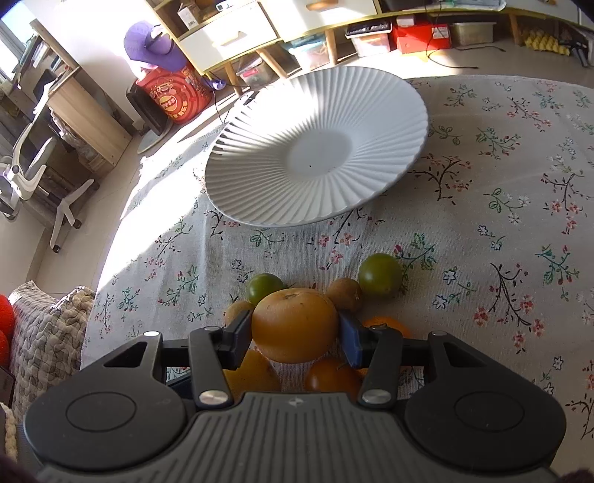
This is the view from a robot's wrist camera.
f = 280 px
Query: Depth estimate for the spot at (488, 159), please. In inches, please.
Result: Close to 6.9 inches.
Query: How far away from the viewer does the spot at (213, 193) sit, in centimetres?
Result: Estimated at 22.6 centimetres.
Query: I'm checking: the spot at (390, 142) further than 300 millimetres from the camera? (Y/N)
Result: N
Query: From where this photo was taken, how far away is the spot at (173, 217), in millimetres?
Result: 293 millimetres.
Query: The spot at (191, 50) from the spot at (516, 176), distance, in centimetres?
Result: Roughly 114.7 centimetres in a straight line.
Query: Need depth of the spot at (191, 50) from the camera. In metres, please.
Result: About 0.818 metres.
